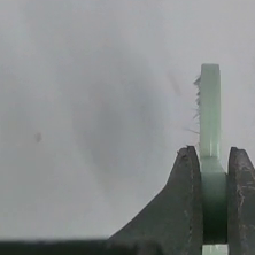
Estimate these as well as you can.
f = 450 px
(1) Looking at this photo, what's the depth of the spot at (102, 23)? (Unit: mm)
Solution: The spot at (102, 23) is at a depth of 430 mm.
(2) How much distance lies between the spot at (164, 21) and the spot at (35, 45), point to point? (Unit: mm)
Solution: The estimated distance from the spot at (35, 45) to the spot at (164, 21) is 126 mm.
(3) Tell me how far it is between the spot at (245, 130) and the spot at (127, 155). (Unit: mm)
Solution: The segment joining the spot at (245, 130) and the spot at (127, 155) has a length of 110 mm.
